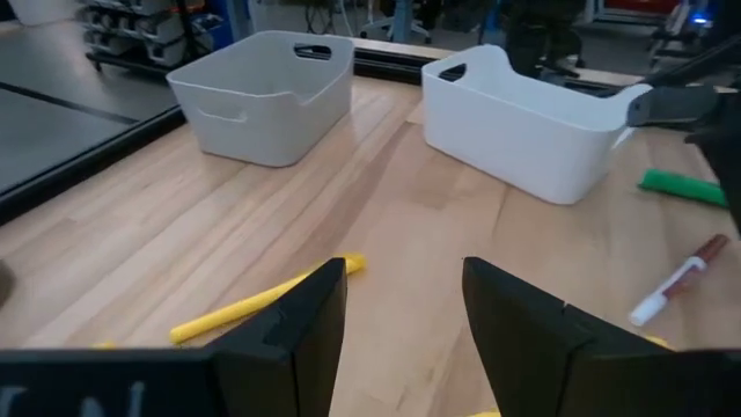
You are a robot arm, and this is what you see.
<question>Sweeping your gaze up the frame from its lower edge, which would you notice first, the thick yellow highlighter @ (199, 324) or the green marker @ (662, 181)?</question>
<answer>the thick yellow highlighter</answer>
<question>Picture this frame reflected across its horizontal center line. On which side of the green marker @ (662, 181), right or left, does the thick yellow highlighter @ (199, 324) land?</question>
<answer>left</answer>
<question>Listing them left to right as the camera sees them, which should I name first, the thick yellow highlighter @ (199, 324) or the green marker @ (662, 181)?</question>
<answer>the thick yellow highlighter</answer>
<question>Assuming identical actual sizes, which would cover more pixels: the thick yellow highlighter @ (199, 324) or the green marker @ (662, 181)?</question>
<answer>the thick yellow highlighter</answer>
